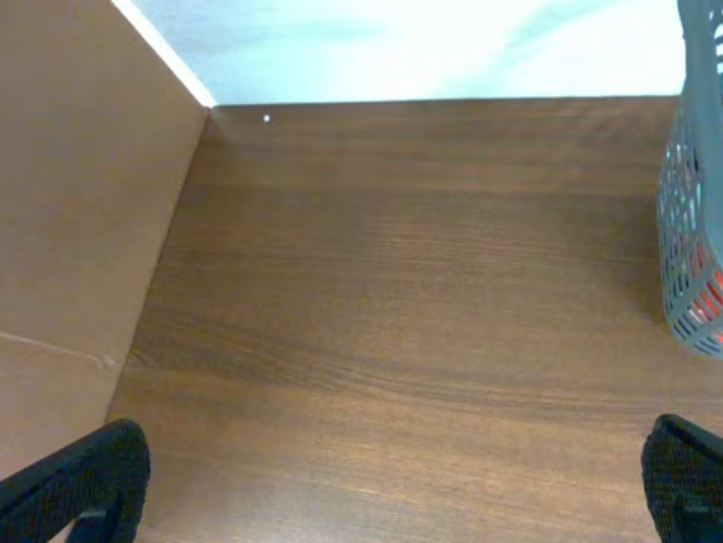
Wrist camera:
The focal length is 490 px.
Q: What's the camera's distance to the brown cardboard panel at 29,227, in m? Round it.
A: Looks like 0.56 m.
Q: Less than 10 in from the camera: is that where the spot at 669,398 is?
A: Nope.
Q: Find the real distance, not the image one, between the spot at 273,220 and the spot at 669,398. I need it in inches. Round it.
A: Best guess: 21 in.
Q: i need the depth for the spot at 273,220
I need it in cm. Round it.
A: Its depth is about 71 cm.
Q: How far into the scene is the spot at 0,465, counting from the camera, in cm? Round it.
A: Roughly 55 cm.
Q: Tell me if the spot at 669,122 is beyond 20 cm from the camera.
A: Yep.
